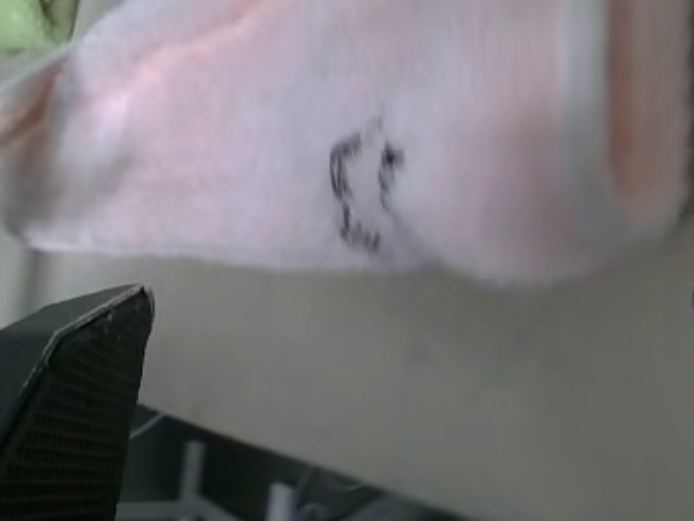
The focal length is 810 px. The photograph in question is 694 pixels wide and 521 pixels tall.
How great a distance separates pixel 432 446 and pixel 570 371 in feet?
0.150

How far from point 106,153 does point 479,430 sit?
0.226 m

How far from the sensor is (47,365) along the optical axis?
71 millimetres

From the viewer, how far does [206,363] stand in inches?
10.44

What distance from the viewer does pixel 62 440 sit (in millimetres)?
72

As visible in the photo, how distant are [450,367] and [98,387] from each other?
102 mm

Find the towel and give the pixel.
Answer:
(406, 84)

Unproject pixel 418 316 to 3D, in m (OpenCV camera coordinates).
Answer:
(0.016, 0.013, 0.182)

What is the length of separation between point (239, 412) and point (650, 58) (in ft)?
0.542

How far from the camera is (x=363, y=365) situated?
198 mm

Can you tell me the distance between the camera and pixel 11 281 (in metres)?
0.543

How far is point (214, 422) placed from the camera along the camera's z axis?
0.259m

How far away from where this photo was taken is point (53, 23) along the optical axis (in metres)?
0.488

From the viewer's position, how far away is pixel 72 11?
498 millimetres

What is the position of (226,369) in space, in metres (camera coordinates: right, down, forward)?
(-0.037, 0.034, 0.254)
